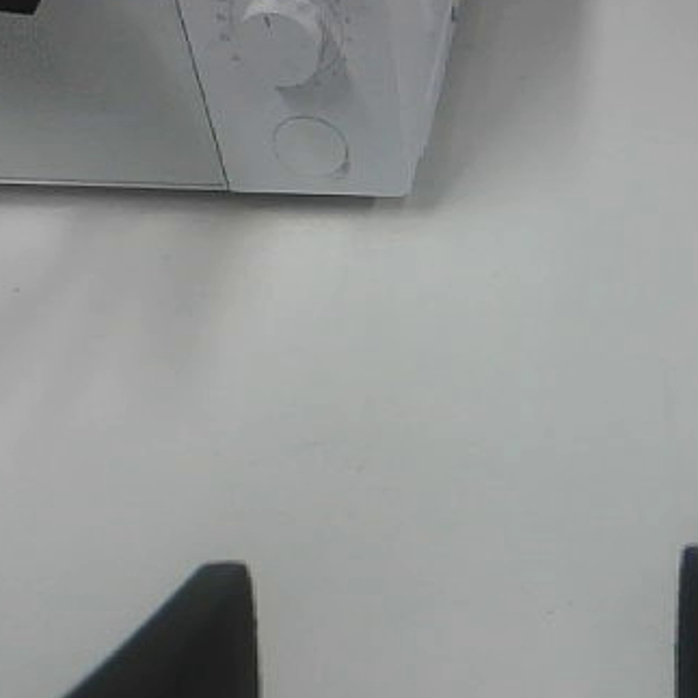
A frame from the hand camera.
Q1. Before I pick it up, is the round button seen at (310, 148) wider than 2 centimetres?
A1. Yes.

